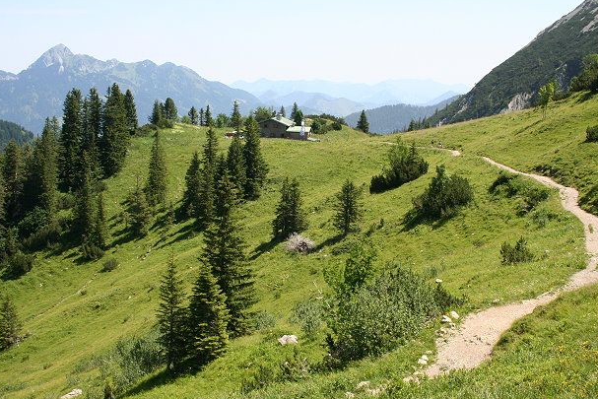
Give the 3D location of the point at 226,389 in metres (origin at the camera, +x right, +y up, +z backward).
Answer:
(-3.53, -9.23, -21.26)

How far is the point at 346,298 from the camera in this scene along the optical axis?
853 inches

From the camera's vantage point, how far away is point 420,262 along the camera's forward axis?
3478 centimetres

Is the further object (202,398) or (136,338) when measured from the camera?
(136,338)

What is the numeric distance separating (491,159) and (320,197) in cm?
2459

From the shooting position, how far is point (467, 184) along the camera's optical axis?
43392 mm

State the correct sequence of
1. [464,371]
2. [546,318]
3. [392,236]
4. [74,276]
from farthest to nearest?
[74,276] → [392,236] → [546,318] → [464,371]

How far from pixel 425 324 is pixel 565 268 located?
29.8ft

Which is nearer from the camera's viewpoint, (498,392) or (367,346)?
(498,392)

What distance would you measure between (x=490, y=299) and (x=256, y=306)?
22.3m

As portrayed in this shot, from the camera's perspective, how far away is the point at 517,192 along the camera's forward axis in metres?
39.9

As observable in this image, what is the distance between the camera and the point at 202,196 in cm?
7255

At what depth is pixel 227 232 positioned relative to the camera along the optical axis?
3225cm

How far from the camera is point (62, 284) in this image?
2750 inches

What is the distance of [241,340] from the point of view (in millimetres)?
27602

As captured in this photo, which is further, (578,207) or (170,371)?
(578,207)

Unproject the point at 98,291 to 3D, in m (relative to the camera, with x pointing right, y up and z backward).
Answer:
(-28.17, -12.85, -61.86)

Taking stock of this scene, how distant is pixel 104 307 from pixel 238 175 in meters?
30.9

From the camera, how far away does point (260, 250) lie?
175ft

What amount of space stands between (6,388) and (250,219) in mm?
36885

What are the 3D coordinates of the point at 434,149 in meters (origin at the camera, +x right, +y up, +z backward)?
(23.41, 8.64, -73.97)

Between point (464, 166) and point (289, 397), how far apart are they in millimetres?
46417

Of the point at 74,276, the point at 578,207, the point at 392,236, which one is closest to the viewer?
the point at 578,207
